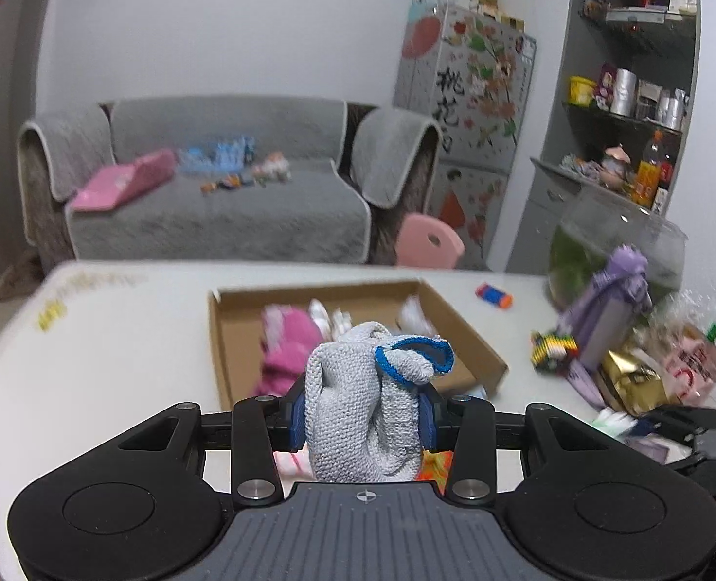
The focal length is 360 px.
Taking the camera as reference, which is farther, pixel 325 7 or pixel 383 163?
pixel 325 7

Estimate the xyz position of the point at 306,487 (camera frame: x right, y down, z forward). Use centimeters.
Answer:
(-1.0, 3.8, 6.2)

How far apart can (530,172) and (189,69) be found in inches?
66.20

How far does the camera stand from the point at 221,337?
0.43 metres

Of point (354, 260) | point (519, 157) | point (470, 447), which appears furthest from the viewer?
point (519, 157)

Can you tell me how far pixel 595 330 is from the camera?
457 millimetres

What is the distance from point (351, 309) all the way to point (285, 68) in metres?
1.53

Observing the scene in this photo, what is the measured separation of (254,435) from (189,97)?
5.867 feet

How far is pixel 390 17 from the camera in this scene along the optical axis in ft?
4.91

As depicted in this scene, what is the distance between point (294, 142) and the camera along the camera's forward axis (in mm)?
1587

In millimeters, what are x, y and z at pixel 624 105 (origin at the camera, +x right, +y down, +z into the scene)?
(1013, -723, 988)

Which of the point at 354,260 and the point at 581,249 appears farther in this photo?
the point at 354,260

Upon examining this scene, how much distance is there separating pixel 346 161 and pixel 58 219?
1303mm

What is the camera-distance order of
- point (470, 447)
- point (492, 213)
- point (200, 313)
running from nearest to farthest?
point (470, 447) → point (200, 313) → point (492, 213)

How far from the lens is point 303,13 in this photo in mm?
1401

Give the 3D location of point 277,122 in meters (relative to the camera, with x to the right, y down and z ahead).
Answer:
(-0.374, -0.780, 1.538)

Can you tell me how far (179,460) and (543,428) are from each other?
8.8cm

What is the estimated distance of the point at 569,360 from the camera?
0.47 meters

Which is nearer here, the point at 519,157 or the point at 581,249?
the point at 581,249

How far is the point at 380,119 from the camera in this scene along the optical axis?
53.50 inches

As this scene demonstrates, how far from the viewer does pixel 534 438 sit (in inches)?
3.09

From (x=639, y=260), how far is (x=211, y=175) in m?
1.42

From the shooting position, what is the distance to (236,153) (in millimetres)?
1456
